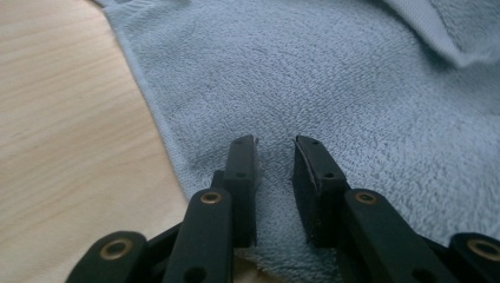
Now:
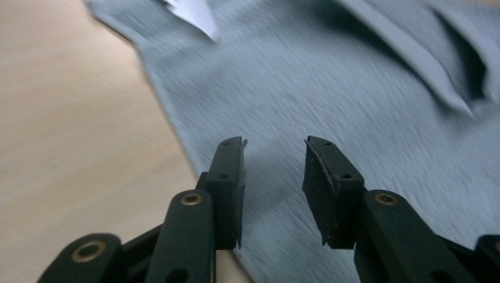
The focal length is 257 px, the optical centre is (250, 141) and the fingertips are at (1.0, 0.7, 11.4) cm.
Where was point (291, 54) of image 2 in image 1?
[265, 6]
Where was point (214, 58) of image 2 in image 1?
[182, 15]
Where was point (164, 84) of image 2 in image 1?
[135, 48]
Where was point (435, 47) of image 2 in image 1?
out of view
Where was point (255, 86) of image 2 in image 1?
[224, 40]
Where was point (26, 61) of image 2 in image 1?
out of view
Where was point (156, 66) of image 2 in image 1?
[124, 29]
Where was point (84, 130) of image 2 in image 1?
[53, 99]
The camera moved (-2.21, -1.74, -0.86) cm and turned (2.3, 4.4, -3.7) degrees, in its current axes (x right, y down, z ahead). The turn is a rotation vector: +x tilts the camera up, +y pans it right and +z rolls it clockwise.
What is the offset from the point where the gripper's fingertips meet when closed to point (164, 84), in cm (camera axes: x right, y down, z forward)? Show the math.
Same point in image 1: (135, 48)
Lens distortion: small
Without the rotation = (135, 48) rotated by (-2.3, -4.4, 3.7) degrees = (118, 48)
Disparity in x = 118 − 164 = -46 px
Pixels from centre = 118 − 250 = -132 px
Depth = (focal length × move right − pixels from centre × move ahead) / disparity = (257 × (-2.21) − (-132) × (-0.86)) / (-46) = (-567.97 − 113.52) / (-46) = -681.49 / (-46) = 14.8 cm
Right of the camera = (x − centre x) × depth / focal length = (164 − 250) × 14.8 / 257 = -5.0 cm
Down from the camera = (y − centre y) × depth / focal length = (84 − 141) × 14.8 / 257 = -3.3 cm
From the fingertips = (right, down, depth) − fingertips = (-5.0, -3.3, 14.8) − (1.0, 0.7, 11.4) = (-6.0, -4.0, 3.4) cm
Would the fingertips close on that exact spot? no
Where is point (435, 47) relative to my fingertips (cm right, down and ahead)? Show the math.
Same point in image 1: out of view, so can't triangulate
Depth by eye ≈ 19.1 cm
Right of the camera ≈ 14.0 cm
Down from the camera ≈ -7.1 cm
From the fingertips = (right, down, depth) − fingertips = (14.0, -7.1, 19.1) − (1.0, 0.7, 11.4) = (13.0, -7.8, 7.7) cm
Would the fingertips close on that exact spot? no
